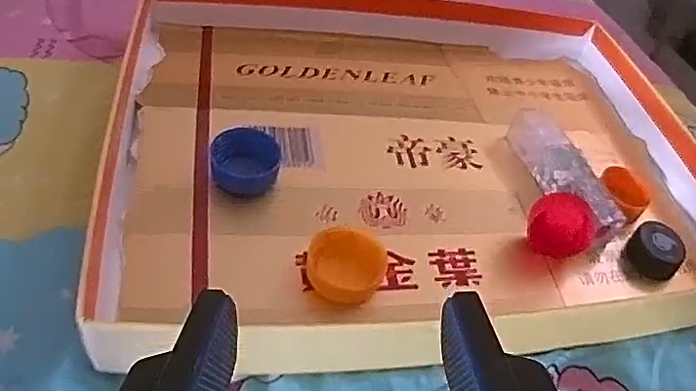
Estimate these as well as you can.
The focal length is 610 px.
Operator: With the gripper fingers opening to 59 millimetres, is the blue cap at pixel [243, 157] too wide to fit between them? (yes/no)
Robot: no
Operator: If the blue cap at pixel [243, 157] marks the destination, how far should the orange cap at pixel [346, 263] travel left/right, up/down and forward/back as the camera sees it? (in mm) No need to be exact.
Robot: left 45 millimetres, then up 41 millimetres, then forward 32 millimetres
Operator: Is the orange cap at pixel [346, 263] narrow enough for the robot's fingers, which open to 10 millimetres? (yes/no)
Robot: no
